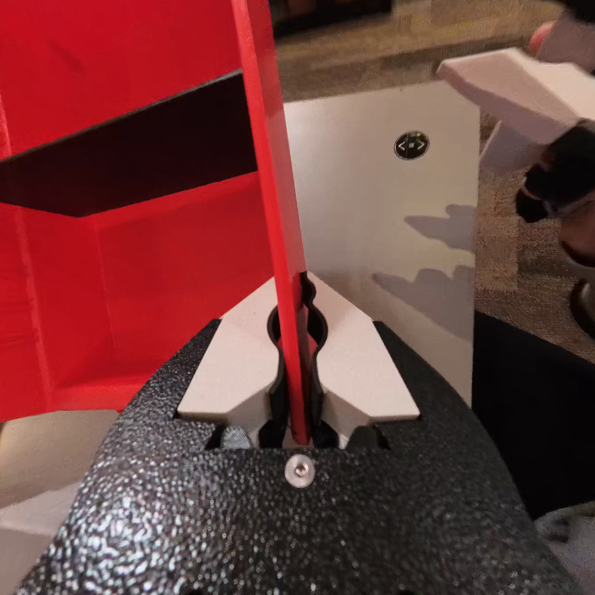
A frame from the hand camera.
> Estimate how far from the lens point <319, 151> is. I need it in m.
Approx. 0.299 metres
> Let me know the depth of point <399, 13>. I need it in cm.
Approx. 109.4 centimetres
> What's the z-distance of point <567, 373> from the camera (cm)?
Approx. 28.6 centimetres
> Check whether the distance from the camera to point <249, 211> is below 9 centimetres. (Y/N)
N
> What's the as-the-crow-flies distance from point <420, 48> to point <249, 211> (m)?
Approx. 1.402 metres
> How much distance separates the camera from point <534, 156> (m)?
Approx. 0.139 metres
